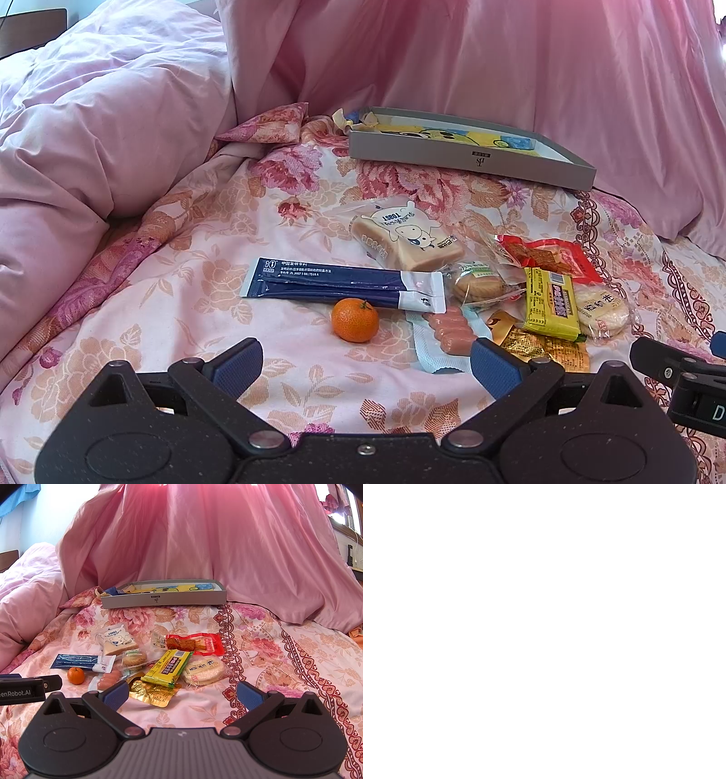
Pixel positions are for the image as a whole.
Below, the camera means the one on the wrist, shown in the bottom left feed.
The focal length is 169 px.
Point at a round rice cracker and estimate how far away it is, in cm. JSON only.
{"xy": [204, 673], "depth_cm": 26.2}
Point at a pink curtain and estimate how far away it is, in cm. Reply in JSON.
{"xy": [204, 540], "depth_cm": 52.8}
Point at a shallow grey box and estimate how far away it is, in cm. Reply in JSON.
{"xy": [163, 600], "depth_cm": 41.0}
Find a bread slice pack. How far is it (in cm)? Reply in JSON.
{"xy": [118, 642], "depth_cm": 35.7}
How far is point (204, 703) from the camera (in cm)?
22.6
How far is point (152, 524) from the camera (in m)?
0.597
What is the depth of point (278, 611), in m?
0.491
